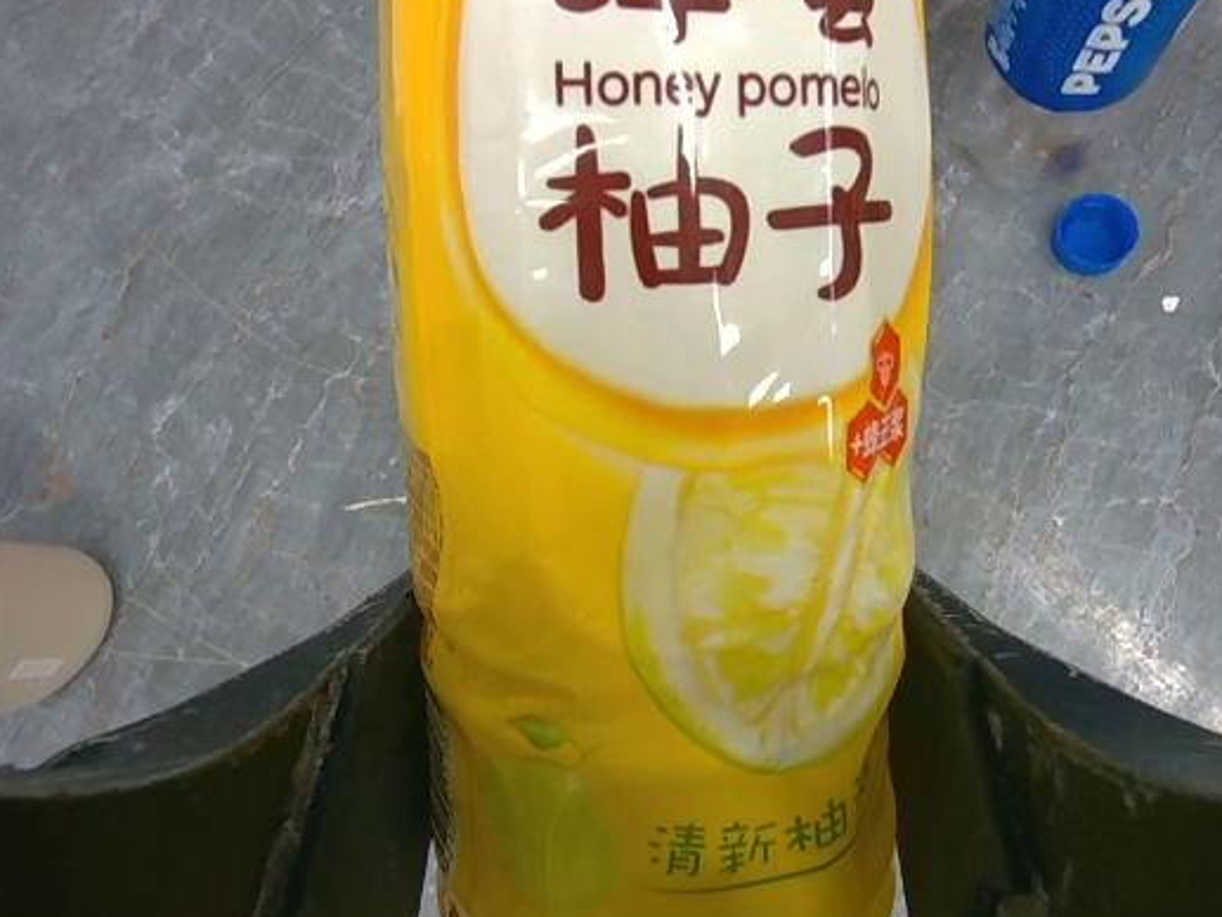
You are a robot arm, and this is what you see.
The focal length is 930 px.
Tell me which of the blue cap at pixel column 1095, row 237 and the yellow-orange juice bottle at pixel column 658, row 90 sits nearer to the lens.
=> the yellow-orange juice bottle
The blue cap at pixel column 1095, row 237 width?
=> 3.2cm
